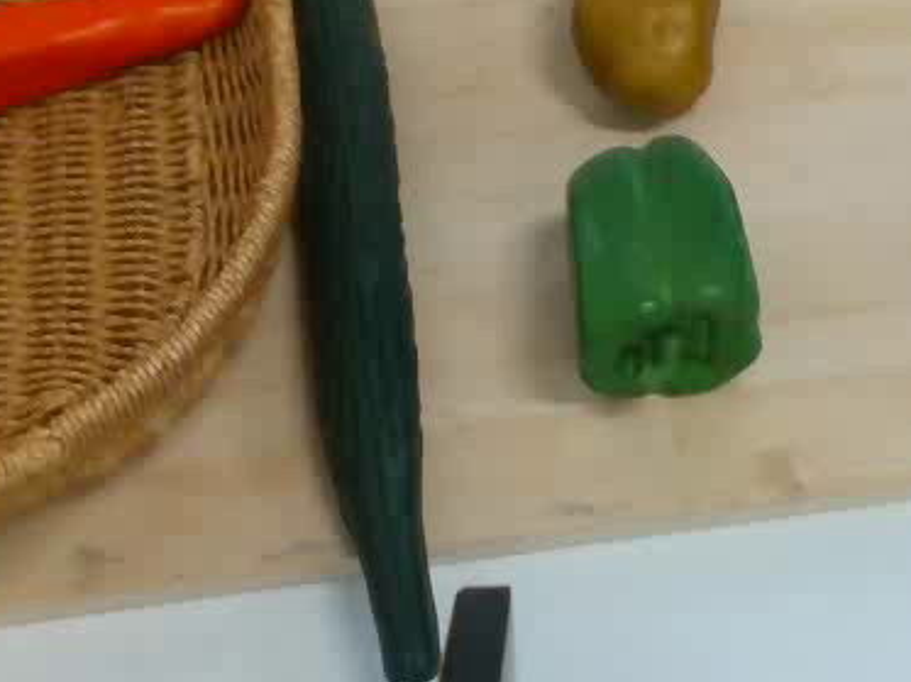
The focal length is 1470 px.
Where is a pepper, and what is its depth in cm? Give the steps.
Position in the image: (660, 270)
Edges: (653, 139), (674, 395)
Size in pixels = √((674 - 653)² + (395 - 139)²) = 257 px
Actual size ≈ 8.7 cm
Distance from the camera = focal length · actual size / size in pixels = 1470 · 8.7 / 257 = 49.8 cm
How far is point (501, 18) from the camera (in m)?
0.58
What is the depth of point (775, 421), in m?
0.51
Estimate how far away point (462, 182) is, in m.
0.55
